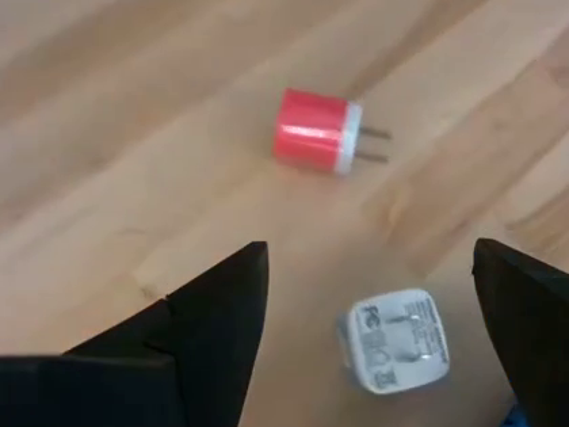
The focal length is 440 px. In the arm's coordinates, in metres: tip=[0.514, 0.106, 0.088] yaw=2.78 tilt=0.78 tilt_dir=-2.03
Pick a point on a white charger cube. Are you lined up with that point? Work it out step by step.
White charger cube: pixel (390, 328)
Spot straight below the gripper: (353, 299)
Error right in the picture ≈ 0.012 m
Error up in the picture ≈ -0.010 m
Picture right, in the arm's axes = (cos(yaw), sin(yaw)) = (cos(2.78), sin(2.78)) = (-0.935, 0.354)
Picture up, in the arm's axes = (-sin(yaw), cos(yaw)) = (-0.354, -0.935)
Move = error right × picture right + error up × picture up = 0.012 × (-0.935, 0.354) + (-0.010) × (-0.354, -0.935) = (-0.008, 0.014) m
Goal = tip + move = (0.514, 0.106) + (-0.008, 0.014) = (0.506, 0.120) m
Length of the move = √((-0.008)² + 0.014²) = 0.016 m
Lined up (within 0.02 m)? 0.016 < 0.02, so yes
